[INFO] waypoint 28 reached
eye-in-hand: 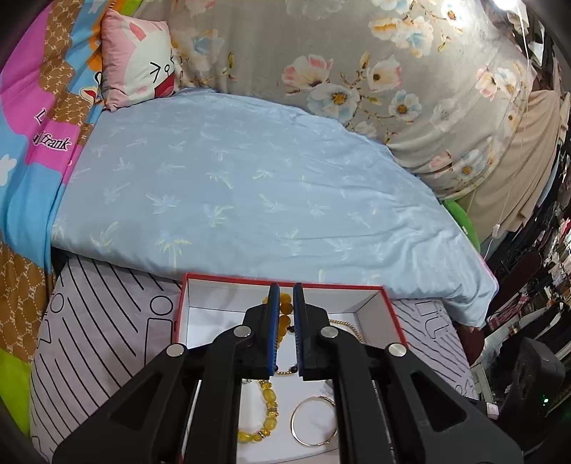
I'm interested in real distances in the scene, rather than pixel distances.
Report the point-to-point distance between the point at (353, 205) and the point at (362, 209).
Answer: 2.4 cm.
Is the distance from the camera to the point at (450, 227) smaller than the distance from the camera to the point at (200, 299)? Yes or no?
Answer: No.
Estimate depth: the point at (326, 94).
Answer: 79.5 cm.
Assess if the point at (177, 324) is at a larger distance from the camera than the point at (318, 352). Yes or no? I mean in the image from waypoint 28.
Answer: Yes.
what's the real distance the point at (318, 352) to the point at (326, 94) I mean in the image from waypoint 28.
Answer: 97.3 cm.
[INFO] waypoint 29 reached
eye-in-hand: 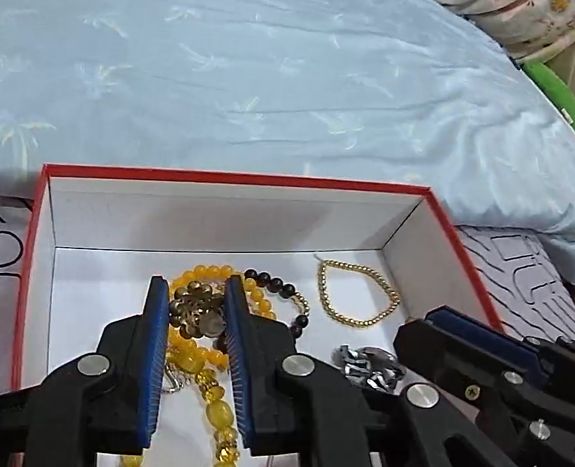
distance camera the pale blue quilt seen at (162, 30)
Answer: 31.8 cm.
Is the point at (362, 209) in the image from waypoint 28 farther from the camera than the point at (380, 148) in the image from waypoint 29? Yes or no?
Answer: Yes.
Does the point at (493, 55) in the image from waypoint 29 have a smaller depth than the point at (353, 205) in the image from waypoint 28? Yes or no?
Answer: No.
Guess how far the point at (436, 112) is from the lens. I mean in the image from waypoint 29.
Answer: 42.0 cm.
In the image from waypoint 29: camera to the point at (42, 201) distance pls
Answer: 14.9 cm.
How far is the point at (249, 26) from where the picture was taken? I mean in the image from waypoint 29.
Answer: 38.4 cm.
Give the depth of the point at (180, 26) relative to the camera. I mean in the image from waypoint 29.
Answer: 33.3 cm.
